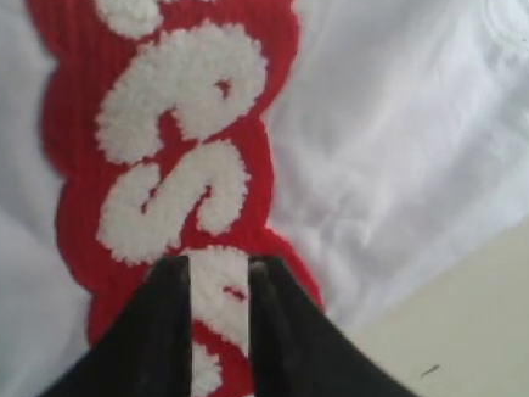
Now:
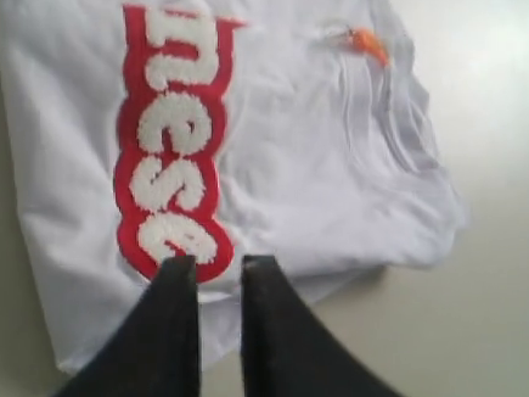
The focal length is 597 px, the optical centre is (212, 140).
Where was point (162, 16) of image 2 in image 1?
out of view
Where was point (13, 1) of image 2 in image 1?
out of view
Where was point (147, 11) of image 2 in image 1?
out of view
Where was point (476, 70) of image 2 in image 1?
out of view
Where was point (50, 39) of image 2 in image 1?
out of view
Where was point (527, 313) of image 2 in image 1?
out of view
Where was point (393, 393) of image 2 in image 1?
on the gripper
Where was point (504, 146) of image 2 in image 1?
out of view
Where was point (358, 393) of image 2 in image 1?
on the gripper
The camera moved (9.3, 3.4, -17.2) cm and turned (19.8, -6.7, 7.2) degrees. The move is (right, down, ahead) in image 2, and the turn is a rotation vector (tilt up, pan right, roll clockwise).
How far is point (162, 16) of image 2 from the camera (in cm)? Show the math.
Match in image 1: out of view, so can't triangulate
Estimated depth ≈ 34.6 cm
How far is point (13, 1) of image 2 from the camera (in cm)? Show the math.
Match in image 1: out of view, so can't triangulate
Estimated depth ≈ 31.1 cm
